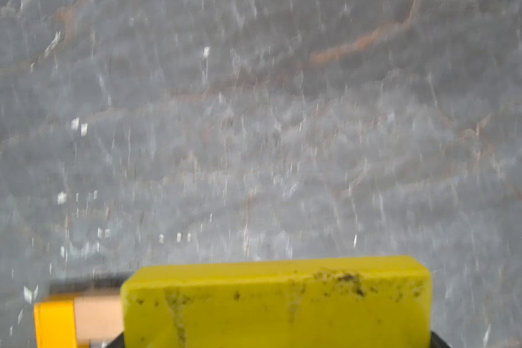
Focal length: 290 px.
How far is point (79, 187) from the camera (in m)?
0.218
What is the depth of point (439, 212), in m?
0.226
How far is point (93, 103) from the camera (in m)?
0.215
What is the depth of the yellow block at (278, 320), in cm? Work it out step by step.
Real size ≈ 7.4 cm
Edge pixels: (125, 327), (431, 314)
Size in pixels = sqrt((431 - 125)^2 + (327 - 314)^2) = 306 px
Depth = focal length * real size / size in pixels = 290 * 7.4 / 306 = 7.0 cm
